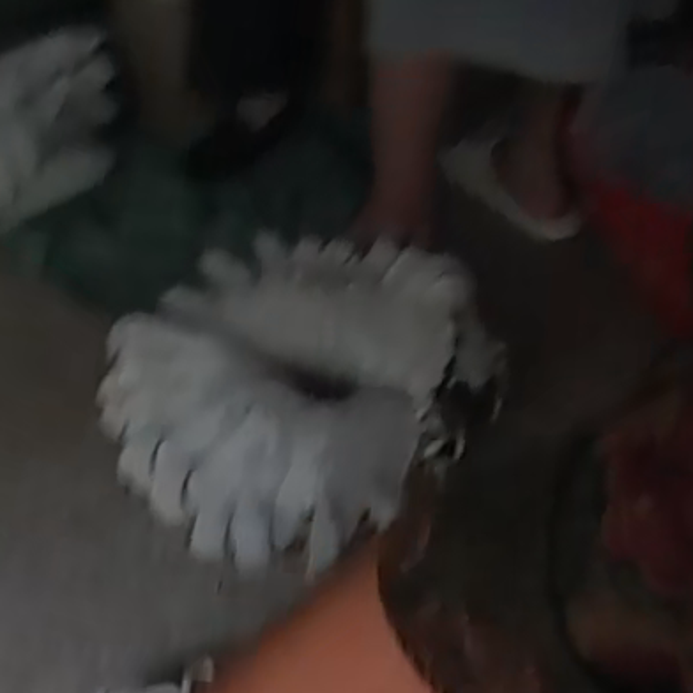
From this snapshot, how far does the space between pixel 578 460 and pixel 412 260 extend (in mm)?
809

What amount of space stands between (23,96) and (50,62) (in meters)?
0.09

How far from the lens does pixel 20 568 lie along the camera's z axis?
3.217 ft

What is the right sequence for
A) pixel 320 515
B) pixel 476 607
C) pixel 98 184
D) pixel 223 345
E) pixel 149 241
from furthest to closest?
pixel 98 184
pixel 149 241
pixel 223 345
pixel 320 515
pixel 476 607

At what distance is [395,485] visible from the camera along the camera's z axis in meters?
0.98

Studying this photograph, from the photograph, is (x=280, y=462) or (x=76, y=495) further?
(x=76, y=495)

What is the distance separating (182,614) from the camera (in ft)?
3.32

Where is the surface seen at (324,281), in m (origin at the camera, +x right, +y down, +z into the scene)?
(-0.026, -0.075, 1.170)

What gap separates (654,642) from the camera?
302 mm

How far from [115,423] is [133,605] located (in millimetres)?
211

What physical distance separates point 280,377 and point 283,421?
68mm

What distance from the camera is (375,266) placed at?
117.0 cm

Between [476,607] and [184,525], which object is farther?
[184,525]

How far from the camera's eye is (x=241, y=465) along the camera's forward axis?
3.351 feet

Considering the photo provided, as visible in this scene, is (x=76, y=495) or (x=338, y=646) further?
(x=76, y=495)

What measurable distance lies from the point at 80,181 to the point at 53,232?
0.38 m

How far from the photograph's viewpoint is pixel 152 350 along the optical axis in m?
1.08

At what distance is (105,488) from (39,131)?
60.9 centimetres

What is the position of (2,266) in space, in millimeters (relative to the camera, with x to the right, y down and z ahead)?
(-429, -100, 1256)

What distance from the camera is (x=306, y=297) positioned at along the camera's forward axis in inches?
45.23

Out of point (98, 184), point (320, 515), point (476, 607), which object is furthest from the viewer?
point (98, 184)

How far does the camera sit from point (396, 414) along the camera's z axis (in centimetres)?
105.0

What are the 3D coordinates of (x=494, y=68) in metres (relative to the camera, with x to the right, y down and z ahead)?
(0.198, -0.372, 1.337)
